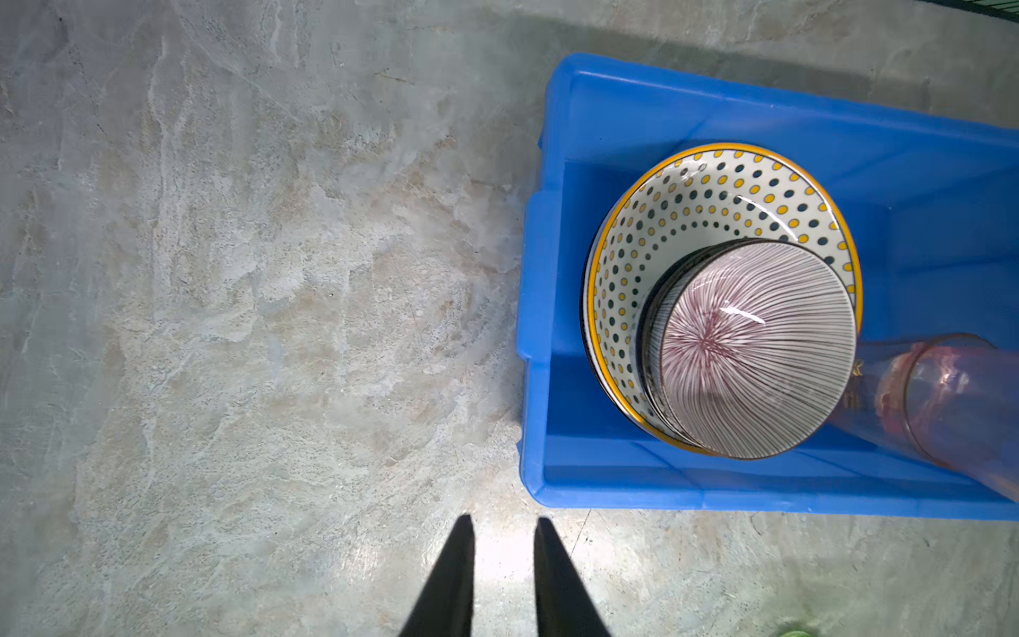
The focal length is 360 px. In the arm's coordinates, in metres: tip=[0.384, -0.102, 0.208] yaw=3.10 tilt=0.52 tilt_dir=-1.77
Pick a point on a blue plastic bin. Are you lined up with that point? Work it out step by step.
Blue plastic bin: at (918, 178)
Going straight down, the gripper lands at: (476, 406)
Error right in the picture ≈ 0.344 m
Error up in the picture ≈ 0.169 m
Picture right, in the arm's axes = (cos(yaw), sin(yaw)) = (cos(3.10), sin(3.10)) = (-0.999, 0.042)
Picture up, in the arm's axes = (-sin(yaw), cos(yaw)) = (-0.042, -0.999)
Move = error right × picture right + error up × picture up = 0.344 × (-0.999, 0.042) + 0.169 × (-0.042, -0.999) = (-0.351, -0.154) m
Target = tip + move = (0.384, -0.102) + (-0.351, -0.154) = (0.033, -0.256) m
Length of the move = √((-0.351)² + (-0.154)²) = 0.383 m
Lined up (within 0.02 m)? 0.383 ≥ 0.02, so no
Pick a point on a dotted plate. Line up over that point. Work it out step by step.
Dotted plate: at (719, 193)
Going straight down, the gripper lands at: (476, 406)
Error right in the picture ≈ 0.183 m
Error up in the picture ≈ 0.155 m
Picture right, in the arm's axes = (cos(yaw), sin(yaw)) = (cos(3.10), sin(3.10)) = (-0.999, 0.042)
Picture up, in the arm's axes = (-sin(yaw), cos(yaw)) = (-0.042, -0.999)
Move = error right × picture right + error up × picture up = 0.183 × (-0.999, 0.042) + 0.155 × (-0.042, -0.999) = (-0.189, -0.147) m
Target = tip + move = (0.384, -0.102) + (-0.189, -0.147) = (0.195, -0.249) m
Length of the move = √((-0.189)² + (-0.147)²) = 0.239 m
Already lined up (within 0.02 m)? 0.239 ≥ 0.02, so no
